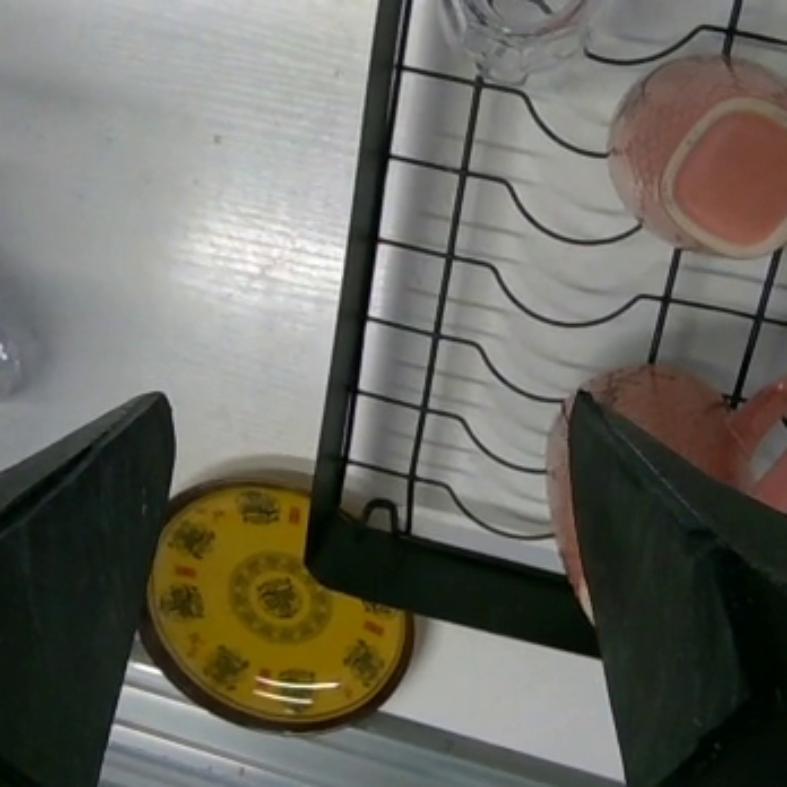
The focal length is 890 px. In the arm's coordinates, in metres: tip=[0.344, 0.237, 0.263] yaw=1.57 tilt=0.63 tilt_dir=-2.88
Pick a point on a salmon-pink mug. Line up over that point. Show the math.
Salmon-pink mug: at (720, 152)
Going straight down, the gripper lands at: (497, 206)
Gap right in the picture ~ 0.073 m
Gap up in the picture ~ 0.033 m
Picture right, in the arm's axes = (cos(yaw), sin(yaw)) = (cos(1.57), sin(1.57)) = (0.001, 1.000)
Picture up, in the arm's axes = (-sin(yaw), cos(yaw)) = (-1.000, 0.001)
Move = gap right * picture right + gap up * picture up = 0.073 * (0.001, 1.000) + 0.033 * (-1.000, 0.001) = (-0.033, 0.073) m
New position = tip + move = (0.344, 0.237) + (-0.033, 0.073) = (0.311, 0.310) m
Length of the move = sqrt((-0.033)**2 + 0.073**2) = 0.080 m
Lined up already (within 0.02 m)? 0.080 >= 0.02, so no
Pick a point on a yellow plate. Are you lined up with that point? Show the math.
Yellow plate: at (261, 645)
Going straight down, the gripper lands at: (497, 206)
Gap right in the picture ~ -0.120 m
Gap up in the picture ~ -0.240 m
Picture right, in the arm's axes = (cos(yaw), sin(yaw)) = (cos(1.57), sin(1.57)) = (0.001, 1.000)
Picture up, in the arm's axes = (-sin(yaw), cos(yaw)) = (-1.000, 0.001)
Move = gap right * picture right + gap up * picture up = -0.120 * (0.001, 1.000) + (-0.240) * (-1.000, 0.001) = (0.240, -0.120) m
New position = tip + move = (0.344, 0.237) + (0.240, -0.120) = (0.584, 0.117) m
Length of the move = sqrt(0.240**2 + (-0.120)**2) = 0.268 m
Lined up (within 0.02 m)? 0.268 >= 0.02, so no
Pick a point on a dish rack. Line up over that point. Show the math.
Dish rack: at (503, 277)
Going straight down, the gripper lands at: (497, 206)
Gap right in the picture ~ 0.003 m
Gap up in the picture ~ -0.030 m
Picture right, in the arm's axes = (cos(yaw), sin(yaw)) = (cos(1.57), sin(1.57)) = (0.001, 1.000)
Picture up, in the arm's axes = (-sin(yaw), cos(yaw)) = (-1.000, 0.001)
Move = gap right * picture right + gap up * picture up = 0.003 * (0.001, 1.000) + (-0.030) * (-1.000, 0.001) = (0.030, 0.003) m
New position = tip + move = (0.344, 0.237) + (0.030, 0.003) = (0.374, 0.240) m
Length of the move = sqrt(0.030**2 + 0.003**2) = 0.030 m
Lined up already (within 0.02 m)? 0.030 >= 0.02, so no
